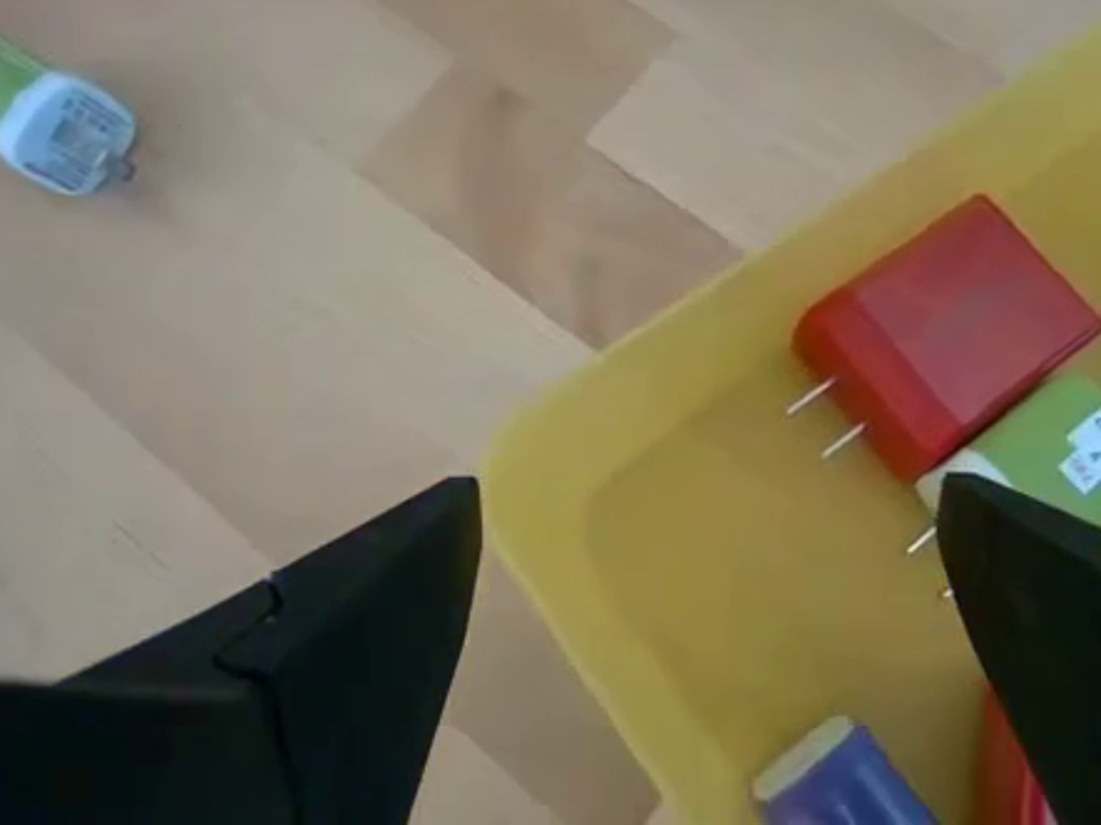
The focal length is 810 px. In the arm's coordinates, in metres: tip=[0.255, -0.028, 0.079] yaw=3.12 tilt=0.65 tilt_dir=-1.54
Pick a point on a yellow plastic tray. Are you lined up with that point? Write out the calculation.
Yellow plastic tray: at (702, 547)
Spot straight below the gripper: (708, 562)
Error right in the picture ≈ -0.002 m
Error up in the picture ≈ 0.004 m
Picture right, in the arm's axes = (cos(yaw), sin(yaw)) = (cos(3.12), sin(3.12)) = (-1.000, 0.022)
Picture up, in the arm's axes = (-sin(yaw), cos(yaw)) = (-0.022, -1.000)
Move = error right · picture right + error up · picture up = -0.002 · (-1.000, 0.022) + 0.004 · (-0.022, -1.000) = (0.002, -0.004) m
New position = tip + move = (0.255, -0.028) + (0.002, -0.004) = (0.257, -0.032) m
Length of the move = √(0.002² + (-0.004)²) = 0.004 m
Lined up (within 0.02 m)? 0.004 < 0.02, so yes
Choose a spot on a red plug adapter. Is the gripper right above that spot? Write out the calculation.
Red plug adapter: at (928, 344)
Spot straight below the gripper: (708, 562)
Error right in the picture ≈ 0.050 m
Error up in the picture ≈ 0.047 m
Picture right, in the arm's axes = (cos(yaw), sin(yaw)) = (cos(3.12), sin(3.12)) = (-1.000, 0.022)
Picture up, in the arm's axes = (-sin(yaw), cos(yaw)) = (-0.022, -1.000)
Move = error right · picture right + error up · picture up = 0.050 · (-1.000, 0.022) + 0.047 · (-0.022, -1.000) = (-0.051, -0.046) m
New position = tip + move = (0.255, -0.028) + (-0.051, -0.046) = (0.204, -0.074) m
Length of the move = √((-0.051)² + (-0.046)²) = 0.069 m
Lined up (within 0.02 m)? 0.069 ≥ 0.02, so no
